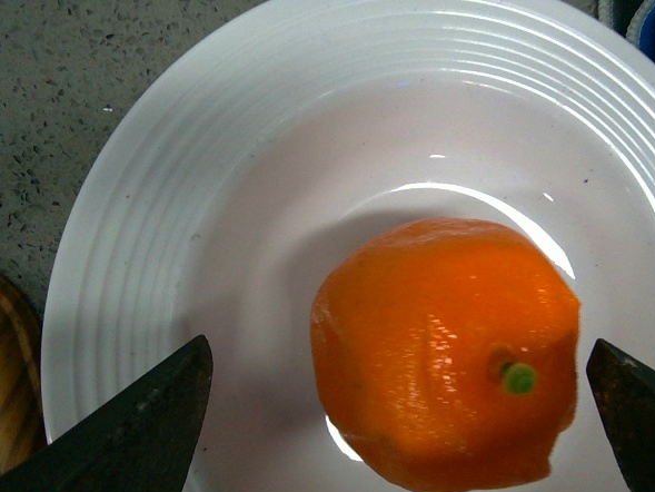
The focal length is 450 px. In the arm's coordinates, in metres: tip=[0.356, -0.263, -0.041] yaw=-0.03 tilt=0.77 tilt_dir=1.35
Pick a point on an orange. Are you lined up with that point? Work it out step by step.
Orange: at (445, 356)
Spot straight below the gripper: (400, 354)
Error right in the picture ≈ 0.005 m
Error up in the picture ≈ -0.001 m
Picture right, in the arm's axes = (cos(yaw), sin(yaw)) = (cos(-0.03), sin(-0.03)) = (1.000, -0.030)
Picture up, in the arm's axes = (-sin(yaw), cos(yaw)) = (0.030, 1.000)
Move = error right × picture right + error up × picture up = 0.005 × (1.000, -0.030) + (-0.001) × (0.030, 1.000) = (0.005, -0.001) m
New position = tip + move = (0.356, -0.263) + (0.005, -0.001) = (0.361, -0.264) m
Distance to move = √(0.005² + (-0.001)²) = 0.005 m
Lined up (within 0.02 m)? 0.005 < 0.02, so yes
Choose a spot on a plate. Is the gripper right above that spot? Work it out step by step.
Plate: at (146, 223)
Spot straight below the gripper: (400, 354)
Error right in the picture ≈ -0.063 m
Error up in the picture ≈ 0.033 m
Picture right, in the arm's axes = (cos(yaw), sin(yaw)) = (cos(-0.03), sin(-0.03)) = (1.000, -0.030)
Picture up, in the arm's axes = (-sin(yaw), cos(yaw)) = (0.030, 1.000)
Move = error right × picture right + error up × picture up = -0.063 × (1.000, -0.030) + 0.033 × (0.030, 1.000) = (-0.062, 0.035) m
New position = tip + move = (0.356, -0.263) + (-0.062, 0.035) = (0.294, -0.228) m
Distance to move = √((-0.062)² + 0.035²) = 0.071 m
Lined up (within 0.02 m)? 0.071 ≥ 0.02, so no
